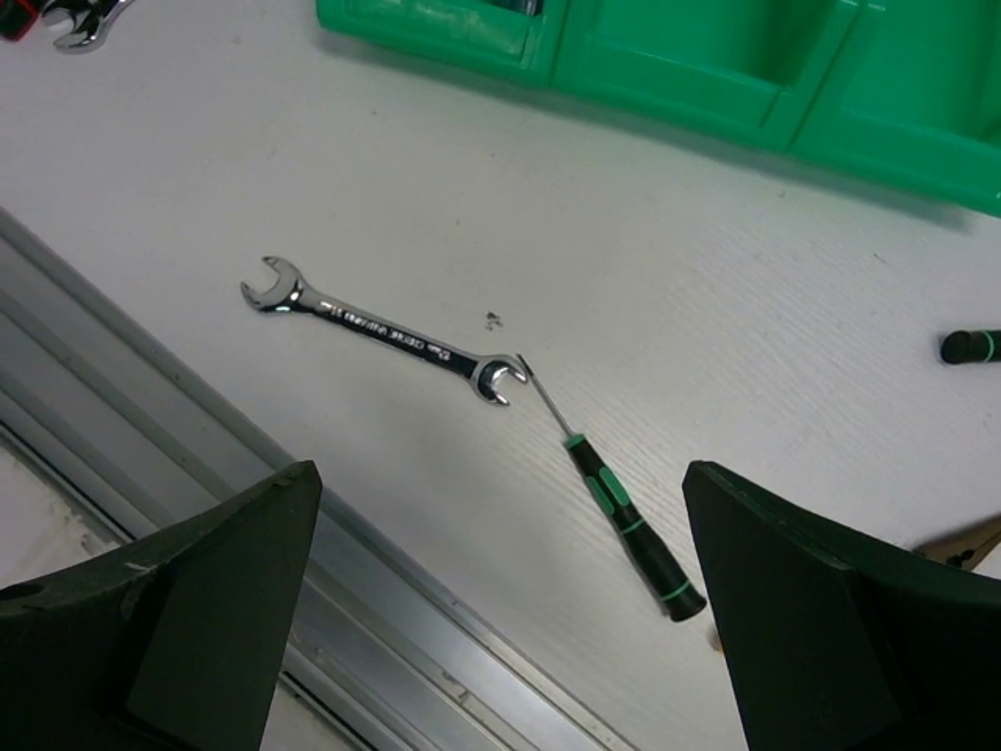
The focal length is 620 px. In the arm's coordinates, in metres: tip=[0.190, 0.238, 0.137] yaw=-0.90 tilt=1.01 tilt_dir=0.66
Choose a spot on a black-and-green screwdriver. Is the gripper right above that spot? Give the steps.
Black-and-green screwdriver: at (673, 587)
Spot straight below the gripper: (500, 481)
Offset right in the picture ≈ 0.078 m
Offset up in the picture ≈ -0.049 m
Picture right, in the arm's axes = (cos(yaw), sin(yaw)) = (cos(-0.90), sin(-0.90)) = (0.622, -0.783)
Picture up, in the arm's axes = (-sin(yaw), cos(yaw)) = (0.783, 0.622)
Move = offset right · picture right + offset up · picture up = 0.078 · (0.622, -0.783) + (-0.049) · (0.783, 0.622) = (0.010, -0.092) m
New position = tip + move = (0.190, 0.238) + (0.010, -0.092) = (0.200, 0.146) m
Length of the move = √(0.010² + (-0.092)²) = 0.093 m
Lined up (within 0.02 m)? 0.093 ≥ 0.02, so no
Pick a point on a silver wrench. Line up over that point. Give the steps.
Silver wrench: at (290, 296)
Spot straight below the gripper: (500, 481)
Offset right in the picture ≈ -0.104 m
Offset up in the picture ≈ 0.090 m
Picture right, in the arm's axes = (cos(yaw), sin(yaw)) = (cos(-0.90), sin(-0.90)) = (0.622, -0.783)
Picture up, in the arm's axes = (-sin(yaw), cos(yaw)) = (0.783, 0.622)
Move = offset right · picture right + offset up · picture up = -0.104 · (0.622, -0.783) + 0.090 · (0.783, 0.622) = (0.006, 0.137) m
New position = tip + move = (0.190, 0.238) + (0.006, 0.137) = (0.196, 0.375) m
Length of the move = √(0.006² + 0.137²) = 0.137 m
Lined up before moving (within 0.02 m)? 0.137 ≥ 0.02, so no
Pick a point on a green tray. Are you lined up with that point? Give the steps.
Green tray: at (878, 89)
Spot straight below the gripper: (500, 481)
Offset right in the picture ≈ 0.208 m
Offset up in the picture ≈ 0.209 m
Picture right, in the arm's axes = (cos(yaw), sin(yaw)) = (cos(-0.90), sin(-0.90)) = (0.622, -0.783)
Picture up, in the arm's axes = (-sin(yaw), cos(yaw)) = (0.783, 0.622)
Move = offset right · picture right + offset up · picture up = 0.208 · (0.622, -0.783) + 0.209 · (0.783, 0.622) = (0.293, -0.033) m
New position = tip + move = (0.190, 0.238) + (0.293, -0.033) = (0.483, 0.205) m
Length of the move = √(0.293² + (-0.033)²) = 0.295 m
Lined up (within 0.02 m)? 0.295 ≥ 0.02, so no
